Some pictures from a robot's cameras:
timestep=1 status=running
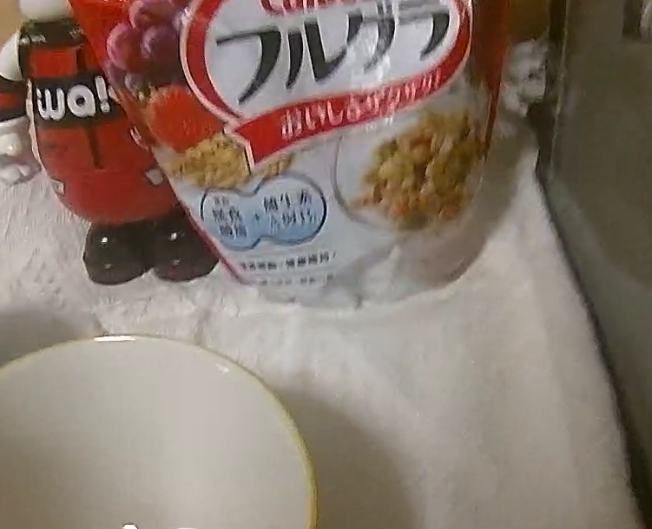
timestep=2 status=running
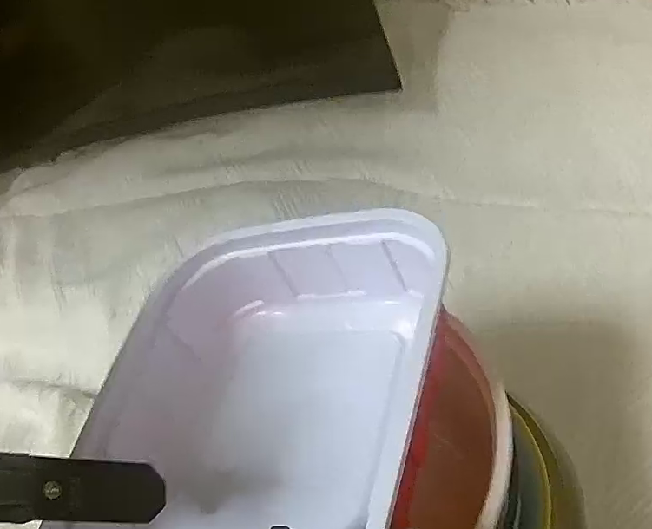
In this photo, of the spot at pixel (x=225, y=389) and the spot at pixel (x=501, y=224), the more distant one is the spot at pixel (x=501, y=224).
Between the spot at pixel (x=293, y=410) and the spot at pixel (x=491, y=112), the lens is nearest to the spot at pixel (x=293, y=410).
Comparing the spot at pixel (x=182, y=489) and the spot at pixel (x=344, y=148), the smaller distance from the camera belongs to the spot at pixel (x=182, y=489).
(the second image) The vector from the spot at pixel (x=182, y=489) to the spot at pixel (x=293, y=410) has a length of 42 millimetres.
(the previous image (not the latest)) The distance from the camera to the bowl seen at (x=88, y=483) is 215 millimetres.
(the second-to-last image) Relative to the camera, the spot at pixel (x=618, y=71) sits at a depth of 269 millimetres.
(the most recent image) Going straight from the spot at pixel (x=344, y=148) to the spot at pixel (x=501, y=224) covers 134 millimetres.
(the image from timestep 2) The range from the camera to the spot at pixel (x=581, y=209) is 405 millimetres.
